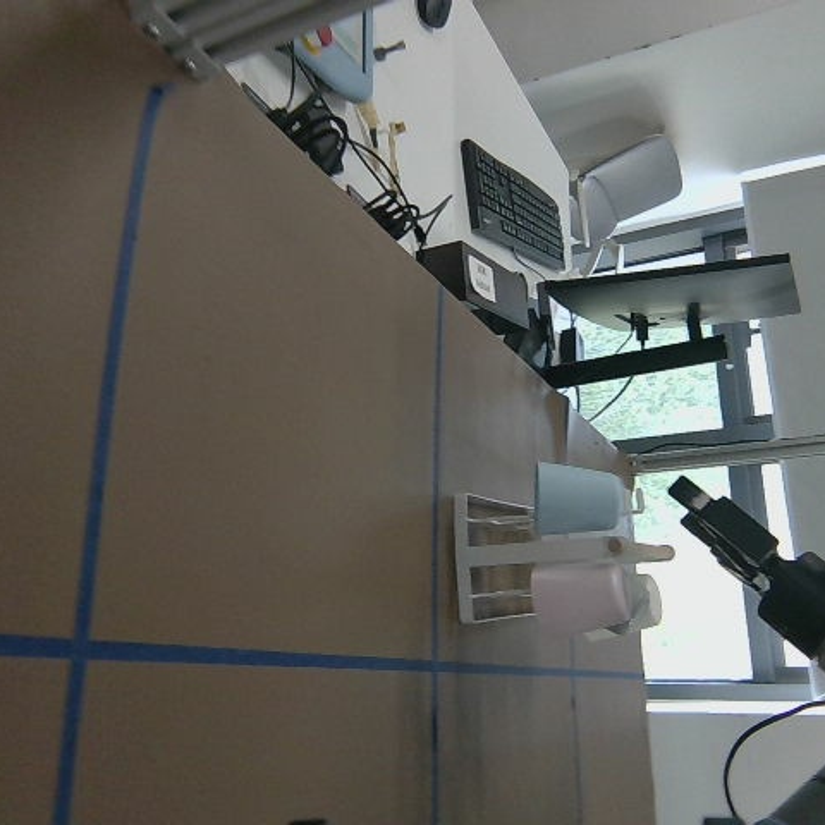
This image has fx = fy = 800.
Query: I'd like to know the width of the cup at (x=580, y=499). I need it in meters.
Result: 0.089 metres.
